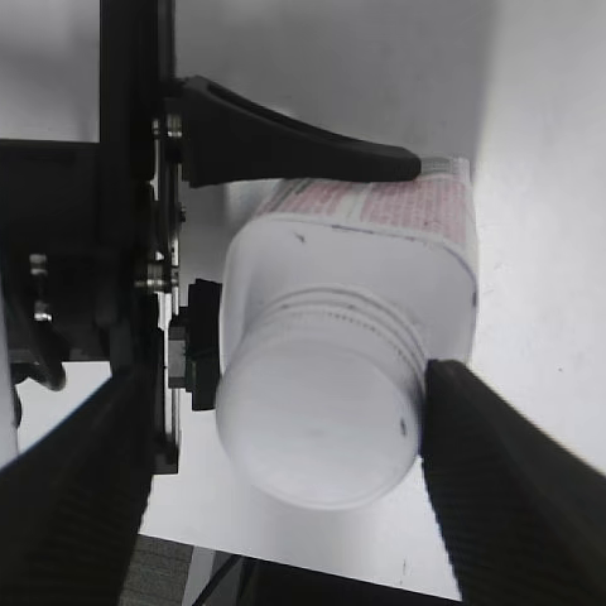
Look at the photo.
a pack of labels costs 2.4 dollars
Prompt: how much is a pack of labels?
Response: it costs 2.4 dollars.

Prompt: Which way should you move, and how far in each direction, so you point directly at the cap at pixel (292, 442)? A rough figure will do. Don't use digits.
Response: One millimetre right, three millimetres down.

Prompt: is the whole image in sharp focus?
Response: no, it's a bit soft, and the dark fingers closest to the camera look blurry.

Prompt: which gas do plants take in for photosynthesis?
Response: carbon dioxide

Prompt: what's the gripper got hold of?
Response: a white bottle with a white cap

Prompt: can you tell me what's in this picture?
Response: a close-up of black gripper fingers around a white plastic bottle with a red and white label, over a pale surface.

